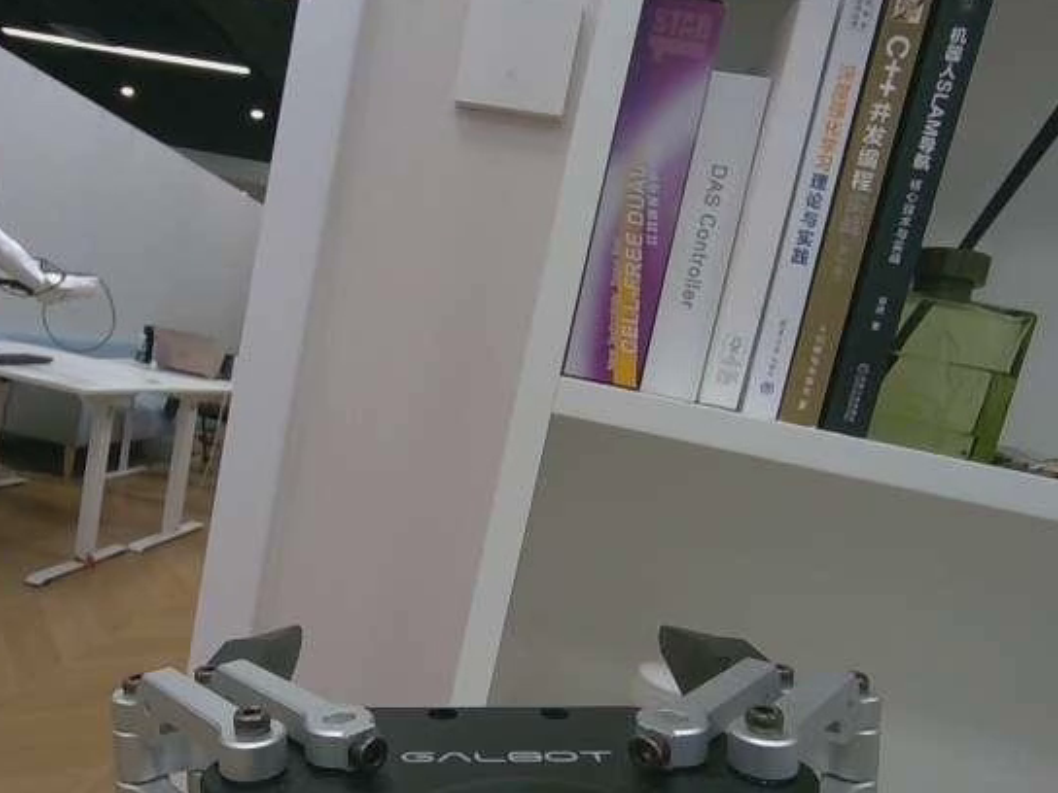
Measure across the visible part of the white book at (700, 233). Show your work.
Real size ≈ 3.0 cm
Opposite edges: (677, 228), (734, 241)
Size in pixels = sqrt((734 - 677)^2 + (241 - 228)^2) = 58 px
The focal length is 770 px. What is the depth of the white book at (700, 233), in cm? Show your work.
Distance from the camera = focal length * real size / size in pixels = 770 * 3.0 / 58 = 39.8 cm
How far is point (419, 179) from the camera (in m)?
0.61
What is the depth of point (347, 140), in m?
0.61
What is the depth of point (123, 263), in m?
4.93
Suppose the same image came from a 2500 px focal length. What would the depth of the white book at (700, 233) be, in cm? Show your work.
Distance from the camera = focal length * real size / size in pixels = 2500 * 3.0 / 58 = 129.3 cm
